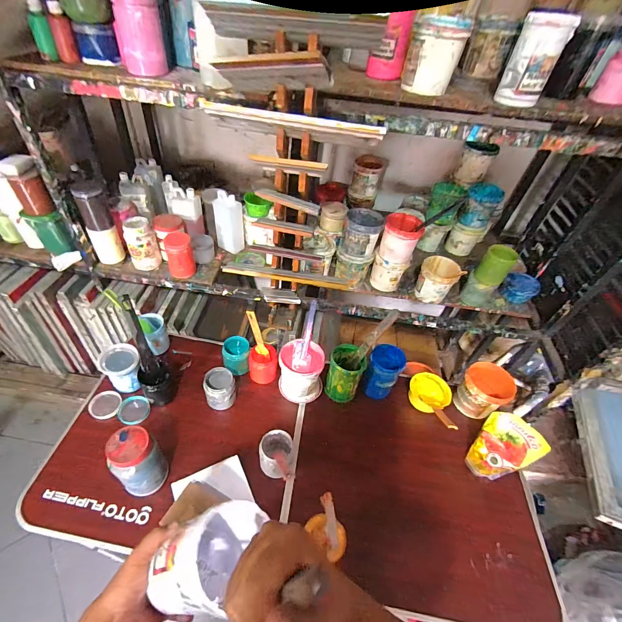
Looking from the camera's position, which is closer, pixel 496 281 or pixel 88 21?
pixel 88 21

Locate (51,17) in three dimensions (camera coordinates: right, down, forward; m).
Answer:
(-0.569, -0.635, 0.707)

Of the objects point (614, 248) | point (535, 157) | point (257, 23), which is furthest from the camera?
point (535, 157)

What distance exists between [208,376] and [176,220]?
59.6cm

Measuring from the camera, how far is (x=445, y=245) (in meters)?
1.390

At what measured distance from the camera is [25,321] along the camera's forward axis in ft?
4.045

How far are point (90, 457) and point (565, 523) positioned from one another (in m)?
1.898

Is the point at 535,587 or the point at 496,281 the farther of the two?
the point at 496,281

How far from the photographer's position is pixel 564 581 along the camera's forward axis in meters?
1.149

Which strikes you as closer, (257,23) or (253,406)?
(257,23)

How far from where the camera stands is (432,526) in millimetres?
764

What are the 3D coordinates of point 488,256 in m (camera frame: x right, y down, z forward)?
(0.554, -0.166, 1.091)

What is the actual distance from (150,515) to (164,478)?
78 mm

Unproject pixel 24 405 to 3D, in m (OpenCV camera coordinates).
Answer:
(-1.399, 0.464, 1.449)

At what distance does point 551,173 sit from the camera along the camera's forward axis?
4.649 ft

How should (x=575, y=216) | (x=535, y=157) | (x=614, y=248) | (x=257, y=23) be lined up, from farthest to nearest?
(x=535, y=157) > (x=575, y=216) > (x=614, y=248) > (x=257, y=23)

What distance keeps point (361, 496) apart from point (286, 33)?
988mm

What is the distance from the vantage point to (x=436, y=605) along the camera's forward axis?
68.3 centimetres

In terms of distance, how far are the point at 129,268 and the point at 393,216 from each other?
942 mm

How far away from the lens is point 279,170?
0.758m

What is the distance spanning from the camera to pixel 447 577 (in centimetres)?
70.9

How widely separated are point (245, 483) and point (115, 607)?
44.1 centimetres

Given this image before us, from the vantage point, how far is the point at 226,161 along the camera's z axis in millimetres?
1525
